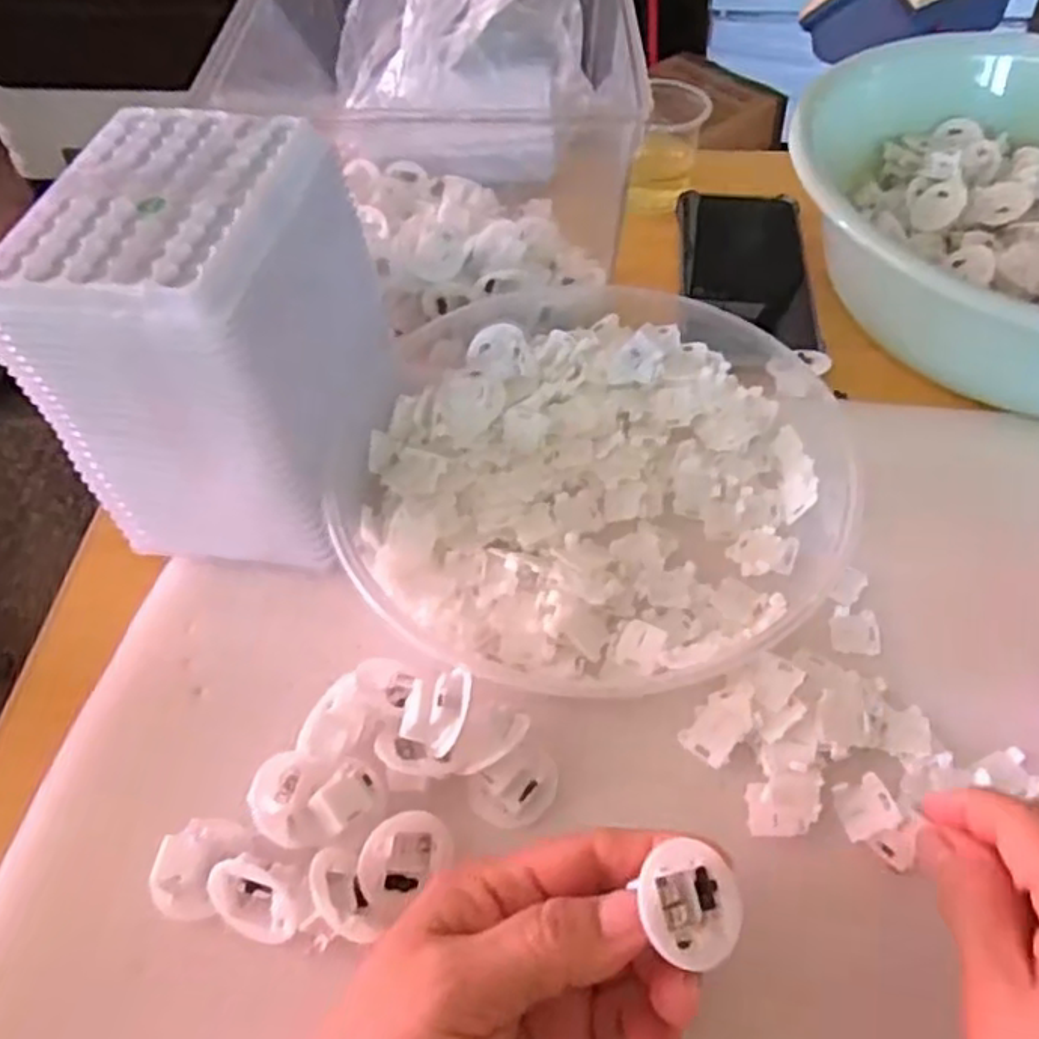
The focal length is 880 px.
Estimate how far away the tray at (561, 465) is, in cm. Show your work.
Edge pixels: (327, 496), (859, 496)
True size ≈ 24.5 cm
Apparent size = 859 - 327 = 532 px
Distance = focal length · true size / apparent size = 880 · 24.5 / 532 = 40.5 cm
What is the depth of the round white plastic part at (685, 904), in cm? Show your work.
Edge pixels: (685, 836), (685, 971)
True size ≈ 3.8 cm
Apparent size = 971 - 836 = 135 px
Distance = focal length · true size / apparent size = 880 · 3.8 / 135 = 24.8 cm
